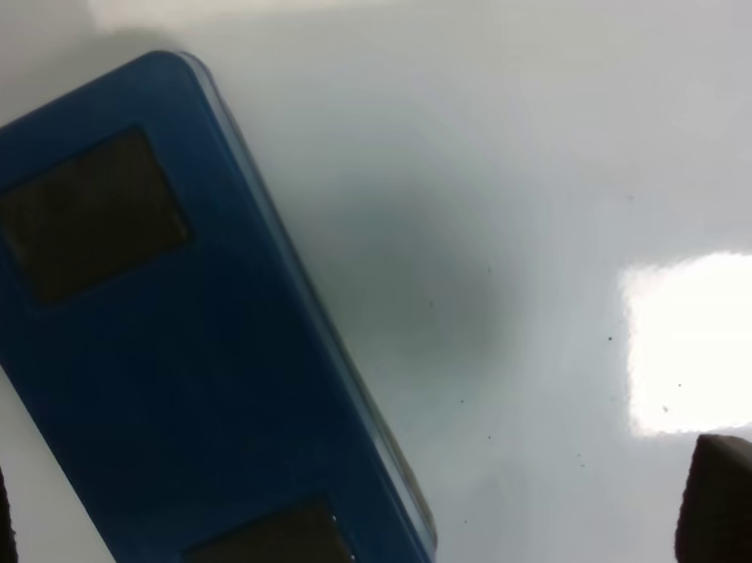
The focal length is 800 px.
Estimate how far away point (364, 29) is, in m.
0.152
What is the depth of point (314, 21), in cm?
15.3
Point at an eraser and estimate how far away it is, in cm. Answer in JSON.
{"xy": [176, 344], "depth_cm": 14.5}
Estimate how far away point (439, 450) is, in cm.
16.8
